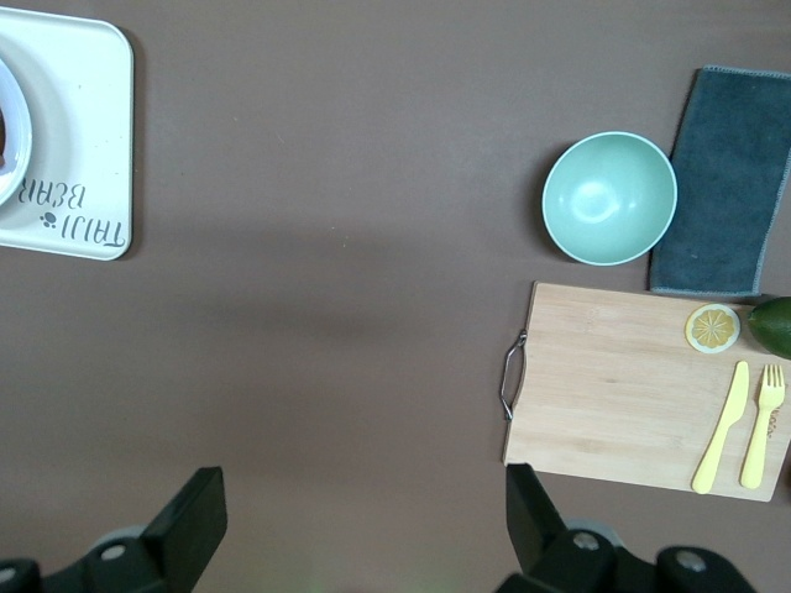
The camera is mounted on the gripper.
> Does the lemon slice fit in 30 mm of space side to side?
No
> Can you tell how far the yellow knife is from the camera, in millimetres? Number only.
552
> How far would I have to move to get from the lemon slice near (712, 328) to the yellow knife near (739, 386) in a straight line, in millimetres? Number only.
81
